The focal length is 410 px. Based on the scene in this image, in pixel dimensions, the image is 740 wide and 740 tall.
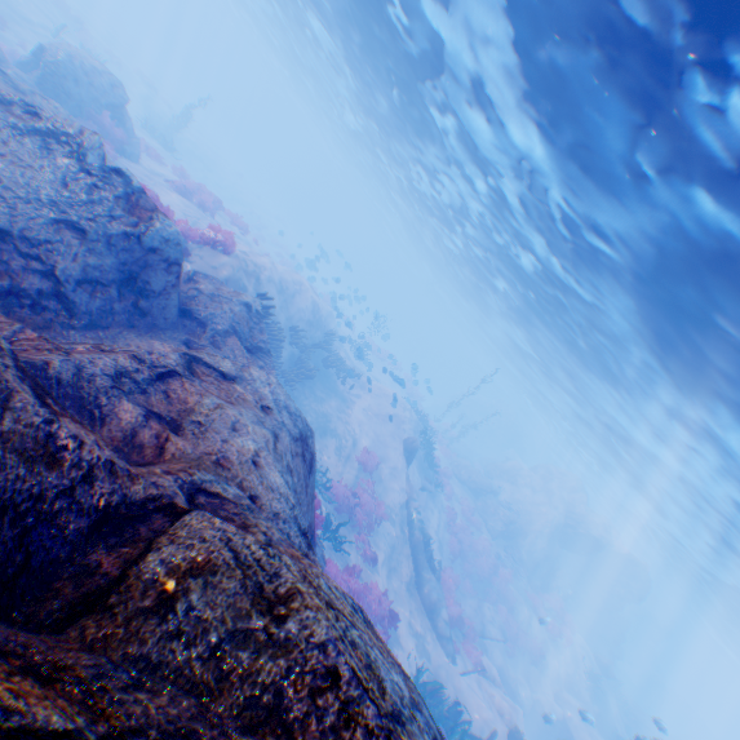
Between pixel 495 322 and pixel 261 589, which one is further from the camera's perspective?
pixel 495 322

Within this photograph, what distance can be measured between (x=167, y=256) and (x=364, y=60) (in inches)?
816

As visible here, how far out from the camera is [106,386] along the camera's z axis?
3736 mm

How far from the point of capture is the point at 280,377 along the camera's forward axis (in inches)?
709

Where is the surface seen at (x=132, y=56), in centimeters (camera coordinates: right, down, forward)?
(-2461, -3246, 4247)

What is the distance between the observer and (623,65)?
8078 mm

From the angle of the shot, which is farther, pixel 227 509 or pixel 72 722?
pixel 227 509

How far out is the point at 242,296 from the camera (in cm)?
924

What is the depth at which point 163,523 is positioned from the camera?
235 cm

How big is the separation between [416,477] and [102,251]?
19.1 metres

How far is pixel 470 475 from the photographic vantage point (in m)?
32.2

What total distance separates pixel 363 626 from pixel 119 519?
1505 mm

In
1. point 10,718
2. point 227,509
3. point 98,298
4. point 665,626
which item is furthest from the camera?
point 665,626

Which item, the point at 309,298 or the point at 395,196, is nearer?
the point at 309,298

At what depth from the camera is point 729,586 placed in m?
28.4

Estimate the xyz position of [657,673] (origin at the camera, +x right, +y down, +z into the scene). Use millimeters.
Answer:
(34396, 36288, 49757)

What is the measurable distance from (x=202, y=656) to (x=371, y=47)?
2437 centimetres

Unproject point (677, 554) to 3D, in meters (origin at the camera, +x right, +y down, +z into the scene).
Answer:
(27.42, 16.50, 37.13)

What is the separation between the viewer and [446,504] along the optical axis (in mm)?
25845

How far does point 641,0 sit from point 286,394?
880cm

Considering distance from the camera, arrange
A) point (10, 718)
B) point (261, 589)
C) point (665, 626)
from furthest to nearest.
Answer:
point (665, 626) > point (261, 589) > point (10, 718)

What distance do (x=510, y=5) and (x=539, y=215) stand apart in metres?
7.36

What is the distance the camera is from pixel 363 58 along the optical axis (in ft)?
71.3
